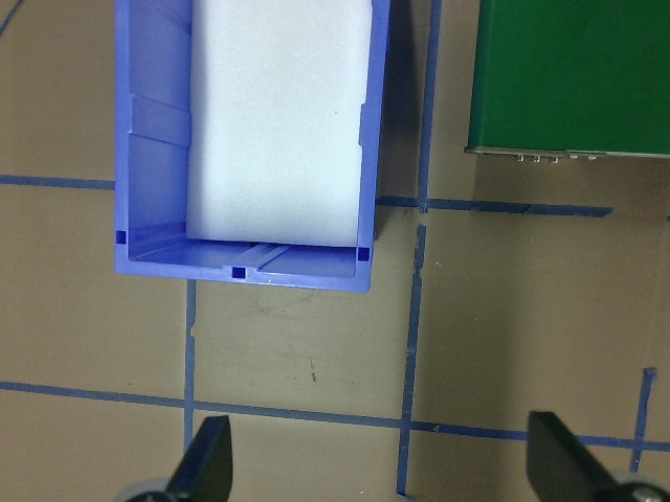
**the depth at point (548, 230)?**
about 0.482 m

**So how far away from us is point (154, 149) in this picture?**
about 0.411 m

**At what distance from the camera does point (307, 397) appear?**
about 0.531 m

**Checking: how far is point (76, 152) from point (394, 110)?**
about 0.341 m

**I want to know how far point (76, 152) is from the camera.**
about 0.522 m

**Compute the depth of point (230, 406) in camera coordinates.**
about 0.543 m

